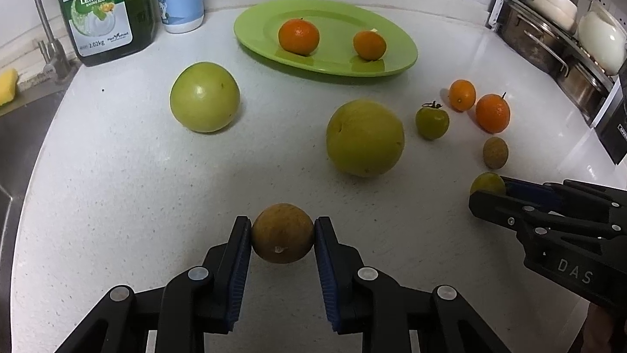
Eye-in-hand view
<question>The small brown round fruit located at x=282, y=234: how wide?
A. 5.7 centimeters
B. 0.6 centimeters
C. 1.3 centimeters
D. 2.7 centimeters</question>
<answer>D.</answer>
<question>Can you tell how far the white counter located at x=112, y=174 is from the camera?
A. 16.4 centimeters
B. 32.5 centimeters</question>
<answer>A.</answer>
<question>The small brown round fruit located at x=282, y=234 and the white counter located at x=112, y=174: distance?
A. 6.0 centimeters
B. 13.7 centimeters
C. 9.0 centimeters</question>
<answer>B.</answer>
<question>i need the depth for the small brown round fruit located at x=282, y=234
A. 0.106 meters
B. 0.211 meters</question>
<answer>A.</answer>
